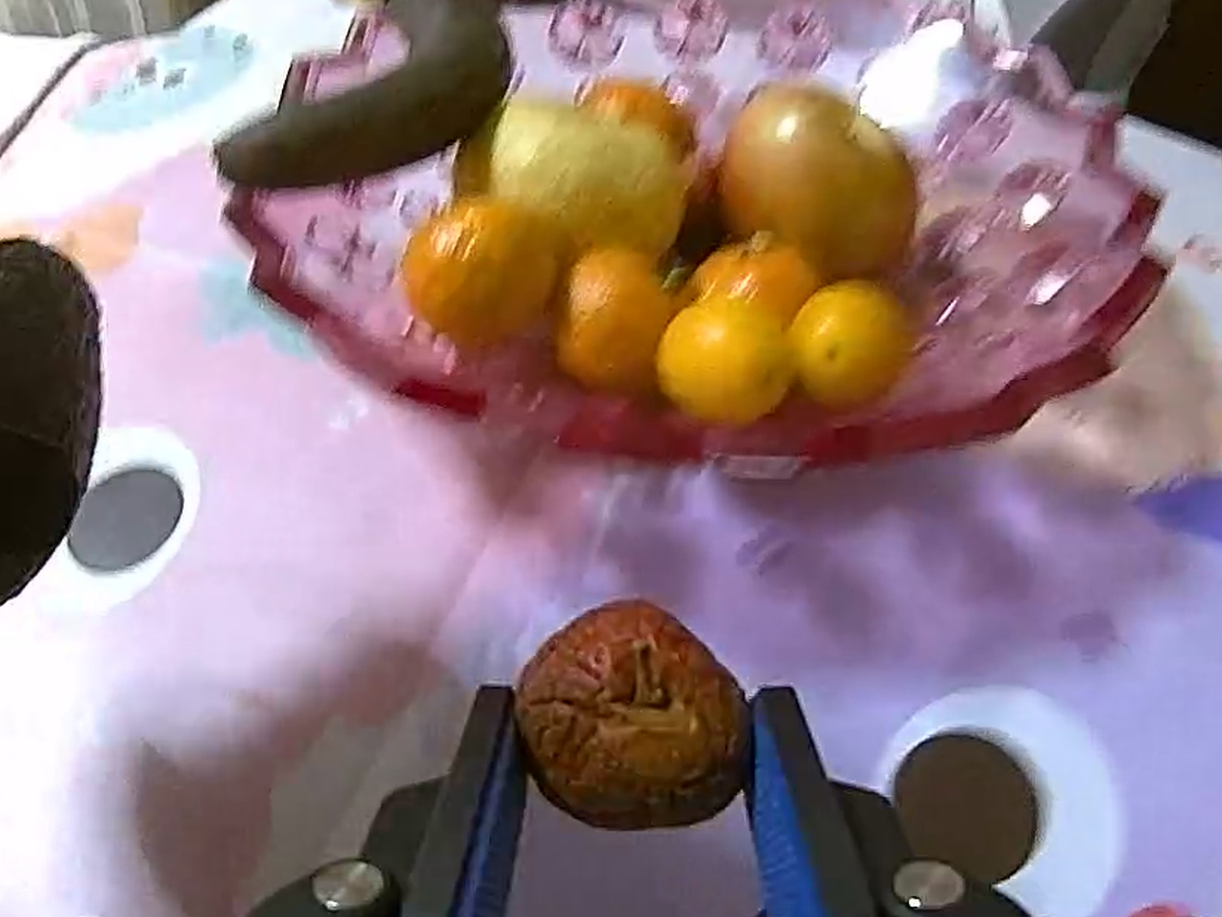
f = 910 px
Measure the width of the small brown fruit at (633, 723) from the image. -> 1.1 in.
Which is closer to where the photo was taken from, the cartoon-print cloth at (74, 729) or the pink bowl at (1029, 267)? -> The cartoon-print cloth.
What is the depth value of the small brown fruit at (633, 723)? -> 4.1 in.
